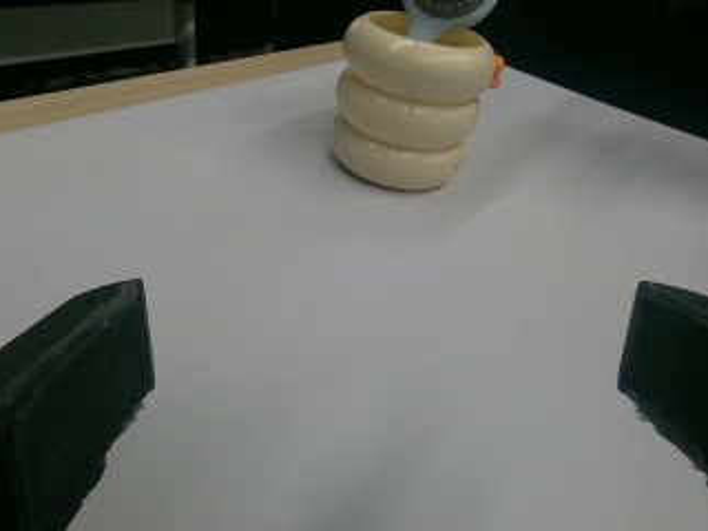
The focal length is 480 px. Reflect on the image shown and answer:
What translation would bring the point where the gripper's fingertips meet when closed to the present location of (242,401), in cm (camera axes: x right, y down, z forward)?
(-5.3, 4.8, 8.3)

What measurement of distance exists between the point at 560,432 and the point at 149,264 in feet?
0.702

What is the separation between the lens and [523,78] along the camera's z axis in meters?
0.637

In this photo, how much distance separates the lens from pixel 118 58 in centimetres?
194.5

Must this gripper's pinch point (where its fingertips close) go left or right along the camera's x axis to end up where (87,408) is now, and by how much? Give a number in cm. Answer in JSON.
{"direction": "left", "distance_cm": 4.4}

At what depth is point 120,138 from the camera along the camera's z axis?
0.336 m

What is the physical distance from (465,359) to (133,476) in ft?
0.501

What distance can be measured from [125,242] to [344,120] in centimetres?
17.0

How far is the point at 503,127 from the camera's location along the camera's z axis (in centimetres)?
48.7

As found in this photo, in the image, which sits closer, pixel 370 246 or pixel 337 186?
pixel 370 246

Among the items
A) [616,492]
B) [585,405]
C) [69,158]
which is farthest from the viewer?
[69,158]

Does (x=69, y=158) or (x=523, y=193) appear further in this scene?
(x=523, y=193)

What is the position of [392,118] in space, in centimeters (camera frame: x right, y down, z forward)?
(2.5, -9.4, 30.8)

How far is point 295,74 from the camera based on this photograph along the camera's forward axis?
1.624 ft

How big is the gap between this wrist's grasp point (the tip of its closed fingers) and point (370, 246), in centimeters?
18.0

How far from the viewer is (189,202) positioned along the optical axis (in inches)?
11.58

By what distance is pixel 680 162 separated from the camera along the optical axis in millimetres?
502

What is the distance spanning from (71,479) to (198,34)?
234.2 cm

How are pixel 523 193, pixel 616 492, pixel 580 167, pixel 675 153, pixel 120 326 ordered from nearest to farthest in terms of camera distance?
1. pixel 120 326
2. pixel 616 492
3. pixel 523 193
4. pixel 580 167
5. pixel 675 153

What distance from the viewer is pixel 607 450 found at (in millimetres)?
212

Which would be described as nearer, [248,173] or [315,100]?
[248,173]

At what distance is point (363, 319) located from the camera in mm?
244

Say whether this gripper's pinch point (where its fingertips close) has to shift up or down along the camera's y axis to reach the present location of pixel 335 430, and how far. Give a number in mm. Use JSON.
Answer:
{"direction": "down", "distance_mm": 59}

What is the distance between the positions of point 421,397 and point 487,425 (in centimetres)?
3.1

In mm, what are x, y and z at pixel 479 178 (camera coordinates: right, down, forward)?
(100, -70, 388)

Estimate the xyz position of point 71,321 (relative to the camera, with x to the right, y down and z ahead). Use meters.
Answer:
(-0.040, 0.008, 0.067)

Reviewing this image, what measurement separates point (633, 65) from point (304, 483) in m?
0.660
